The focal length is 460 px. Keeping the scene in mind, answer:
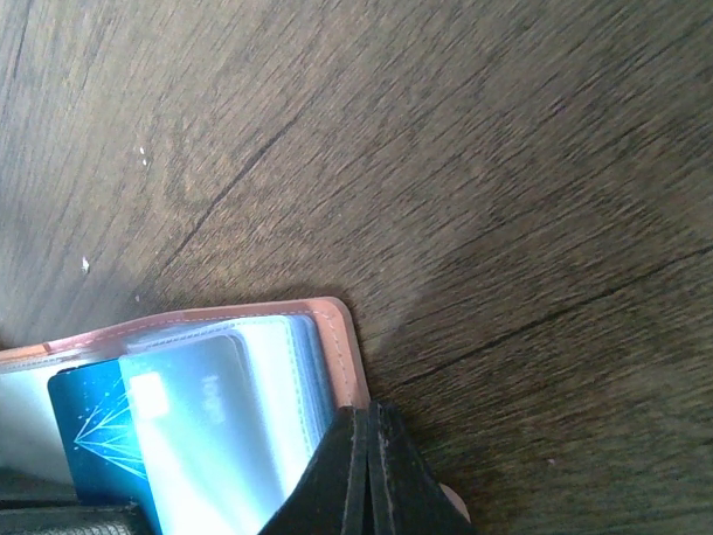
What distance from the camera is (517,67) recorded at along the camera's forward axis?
0.067 m

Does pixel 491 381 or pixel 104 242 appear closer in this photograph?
pixel 491 381

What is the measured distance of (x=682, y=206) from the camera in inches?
2.31

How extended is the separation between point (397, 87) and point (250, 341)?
63 mm

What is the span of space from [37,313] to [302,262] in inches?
6.87

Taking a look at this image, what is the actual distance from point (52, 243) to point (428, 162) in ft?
0.560

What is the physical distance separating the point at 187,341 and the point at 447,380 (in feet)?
0.212

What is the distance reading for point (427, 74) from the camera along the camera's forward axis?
7.5 cm

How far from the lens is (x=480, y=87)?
0.232 ft

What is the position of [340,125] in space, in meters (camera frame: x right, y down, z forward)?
(-0.003, -0.027, 0.088)

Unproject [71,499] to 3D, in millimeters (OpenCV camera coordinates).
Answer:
(-82, 67, 131)

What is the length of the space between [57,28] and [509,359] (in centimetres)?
16.6

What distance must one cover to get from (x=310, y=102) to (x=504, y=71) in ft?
0.128

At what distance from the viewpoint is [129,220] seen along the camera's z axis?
0.143 metres

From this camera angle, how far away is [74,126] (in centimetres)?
15.2

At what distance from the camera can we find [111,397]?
0.396ft

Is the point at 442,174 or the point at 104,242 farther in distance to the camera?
the point at 104,242

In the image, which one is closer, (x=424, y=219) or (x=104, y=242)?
(x=424, y=219)

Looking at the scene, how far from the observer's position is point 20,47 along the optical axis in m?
0.162

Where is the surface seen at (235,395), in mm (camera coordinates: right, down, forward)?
(-29, 30, 108)

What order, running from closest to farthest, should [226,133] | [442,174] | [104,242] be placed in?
[442,174], [226,133], [104,242]

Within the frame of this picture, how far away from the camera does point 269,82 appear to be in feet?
0.316

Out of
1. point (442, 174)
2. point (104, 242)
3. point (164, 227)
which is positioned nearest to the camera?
point (442, 174)
